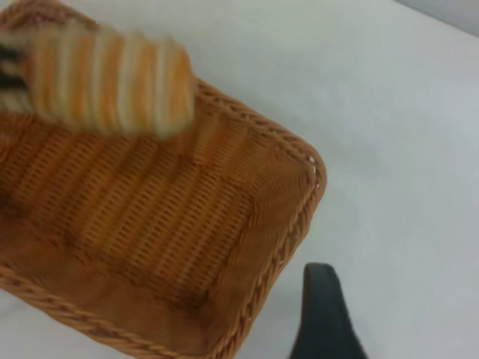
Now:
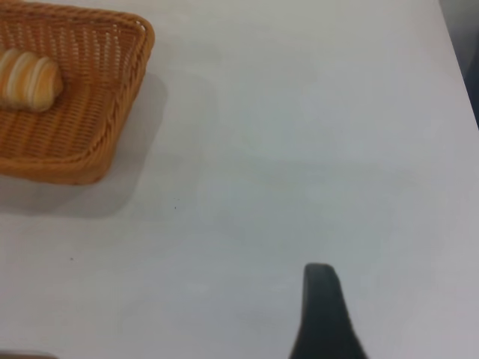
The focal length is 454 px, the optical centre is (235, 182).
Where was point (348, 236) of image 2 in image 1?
out of view
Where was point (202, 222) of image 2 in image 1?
out of view
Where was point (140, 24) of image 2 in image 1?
[313, 162]
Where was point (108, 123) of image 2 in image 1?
[241, 318]
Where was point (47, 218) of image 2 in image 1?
hidden
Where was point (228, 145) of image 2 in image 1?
[354, 309]
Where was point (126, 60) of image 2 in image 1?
[275, 178]
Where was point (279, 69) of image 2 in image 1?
[442, 215]
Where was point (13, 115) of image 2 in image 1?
[127, 194]
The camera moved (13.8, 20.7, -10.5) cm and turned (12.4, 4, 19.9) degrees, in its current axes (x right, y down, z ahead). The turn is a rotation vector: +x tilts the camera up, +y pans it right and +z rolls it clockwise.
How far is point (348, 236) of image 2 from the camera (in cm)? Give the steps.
Same point in image 1: out of view, so can't triangulate
Depth ≈ 45.5 cm
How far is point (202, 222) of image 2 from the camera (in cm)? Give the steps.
Same point in image 1: out of view, so can't triangulate
Depth ≈ 45.4 cm
